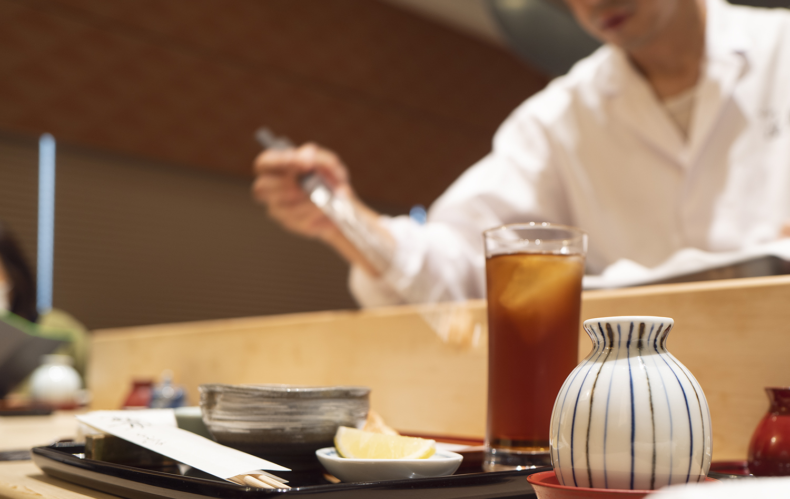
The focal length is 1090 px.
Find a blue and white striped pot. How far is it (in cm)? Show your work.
Position in the image: (630, 412)
Edge pixels: (629, 488), (632, 317)
Apparent span = √((632 − 629)² + (488 − 317)²) = 171 px
Physical span ≈ 9.0 cm
Distance from the camera = focal length × physical span ÷ apparent span = 1090 × 9.0 ÷ 171 = 57.4 cm
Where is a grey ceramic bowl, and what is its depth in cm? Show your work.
Position in the image: (281, 418)
Edge pixels: (204, 418), (363, 418)
Apparent span = 363 − 204 = 159 px
Physical span ≈ 10.7 cm
Distance from the camera = focal length × physical span ÷ apparent span = 1090 × 10.7 ÷ 159 = 73.4 cm
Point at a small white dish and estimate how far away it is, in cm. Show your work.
Position in the image: (388, 466)
Edge pixels: (318, 459), (457, 466)
Apparent span = √((457 − 318)² + (466 − 459)²) = 139 px
Physical span ≈ 8.3 cm
Distance from the camera = focal length × physical span ÷ apparent span = 1090 × 8.3 ÷ 139 = 65.1 cm
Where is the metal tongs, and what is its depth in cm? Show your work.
Position in the image: (337, 208)
Edge pixels: (260, 128), (388, 267)
Apparent span = √((388 − 260)² + (267 − 128)²) = 189 px
Physical span ≈ 24.8 cm
Distance from the camera = focal length × physical span ÷ apparent span = 1090 × 24.8 ÷ 189 = 143.0 cm
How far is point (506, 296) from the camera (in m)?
0.77
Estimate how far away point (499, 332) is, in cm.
77.5
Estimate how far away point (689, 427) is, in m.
0.57
